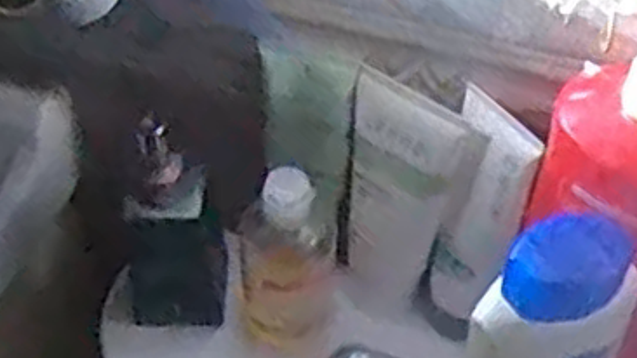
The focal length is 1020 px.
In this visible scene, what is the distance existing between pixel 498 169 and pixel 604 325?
0.428 feet

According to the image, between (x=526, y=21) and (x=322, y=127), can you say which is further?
(x=322, y=127)

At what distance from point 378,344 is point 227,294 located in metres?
0.101

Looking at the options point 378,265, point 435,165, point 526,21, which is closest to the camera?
point 526,21

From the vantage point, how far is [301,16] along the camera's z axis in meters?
0.555

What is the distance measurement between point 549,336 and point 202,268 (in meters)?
0.263

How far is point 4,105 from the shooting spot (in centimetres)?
74.2

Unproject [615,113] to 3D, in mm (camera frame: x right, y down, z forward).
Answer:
(135, -30, 475)

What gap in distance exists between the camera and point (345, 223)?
0.633m

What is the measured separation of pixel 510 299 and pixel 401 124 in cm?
16.4

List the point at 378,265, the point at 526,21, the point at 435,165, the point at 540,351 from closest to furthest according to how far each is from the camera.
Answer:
the point at 540,351
the point at 526,21
the point at 435,165
the point at 378,265

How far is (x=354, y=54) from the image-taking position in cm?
56.6

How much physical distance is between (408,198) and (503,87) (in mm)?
95

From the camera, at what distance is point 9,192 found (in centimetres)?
68.2

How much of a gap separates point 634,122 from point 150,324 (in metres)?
0.321

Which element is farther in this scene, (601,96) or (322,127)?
(322,127)

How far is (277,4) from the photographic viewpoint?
55.5cm

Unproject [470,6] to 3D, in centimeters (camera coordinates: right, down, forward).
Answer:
(7.6, -8.7, 52.0)

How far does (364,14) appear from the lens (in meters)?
0.539

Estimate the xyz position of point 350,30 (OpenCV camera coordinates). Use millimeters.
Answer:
(17, -80, 551)

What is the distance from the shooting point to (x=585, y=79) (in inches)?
19.62

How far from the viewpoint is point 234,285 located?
642 mm
